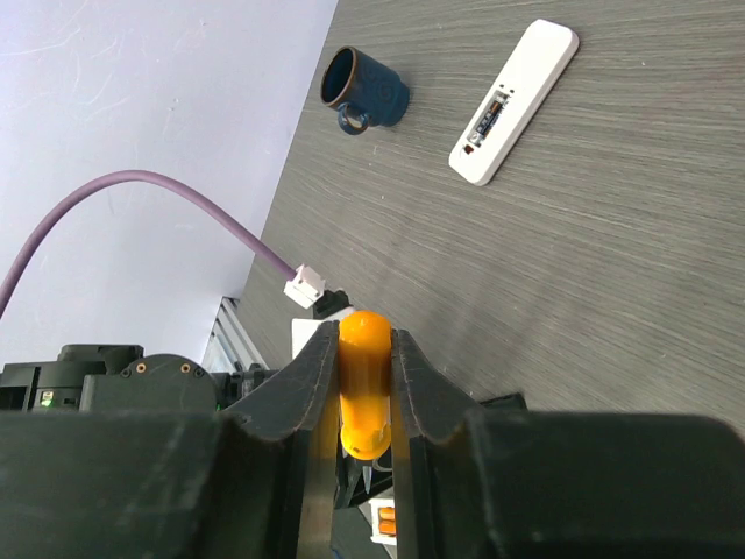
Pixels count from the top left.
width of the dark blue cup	0.094 metres
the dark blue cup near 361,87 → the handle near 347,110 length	0.026 metres
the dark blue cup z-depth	0.452 metres
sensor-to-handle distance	0.465 metres
